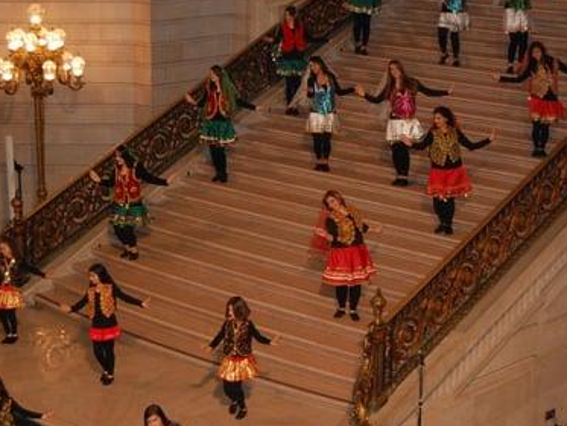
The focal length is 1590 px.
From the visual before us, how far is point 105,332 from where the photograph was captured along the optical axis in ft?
48.3

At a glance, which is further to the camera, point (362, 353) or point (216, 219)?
point (216, 219)

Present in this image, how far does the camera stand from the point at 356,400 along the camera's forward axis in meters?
13.6

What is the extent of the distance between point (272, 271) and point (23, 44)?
14.9 ft

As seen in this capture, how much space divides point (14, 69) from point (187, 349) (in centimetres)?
487

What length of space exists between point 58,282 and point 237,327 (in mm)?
4074

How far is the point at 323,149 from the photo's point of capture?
17.7m

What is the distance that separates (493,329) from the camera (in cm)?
1472

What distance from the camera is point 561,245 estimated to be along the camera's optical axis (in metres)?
15.2

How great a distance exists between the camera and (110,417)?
46.9ft

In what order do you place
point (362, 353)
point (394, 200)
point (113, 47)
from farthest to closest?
point (113, 47) > point (394, 200) > point (362, 353)

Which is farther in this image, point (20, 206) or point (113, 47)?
point (113, 47)

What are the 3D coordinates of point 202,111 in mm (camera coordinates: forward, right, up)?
(18371, -931, 1169)

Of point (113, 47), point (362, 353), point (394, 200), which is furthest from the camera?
point (113, 47)

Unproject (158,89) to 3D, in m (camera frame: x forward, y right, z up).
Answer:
(21.66, -1.70, 1.69)

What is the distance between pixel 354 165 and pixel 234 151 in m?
1.68

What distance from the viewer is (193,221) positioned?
17.8 metres

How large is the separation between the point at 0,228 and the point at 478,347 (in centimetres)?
947

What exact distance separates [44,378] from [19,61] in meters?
4.90

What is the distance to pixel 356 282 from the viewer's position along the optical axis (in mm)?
14962

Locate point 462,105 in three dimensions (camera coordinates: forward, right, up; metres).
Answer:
(18.09, 2.03, 1.22)

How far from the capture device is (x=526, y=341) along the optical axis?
594 inches
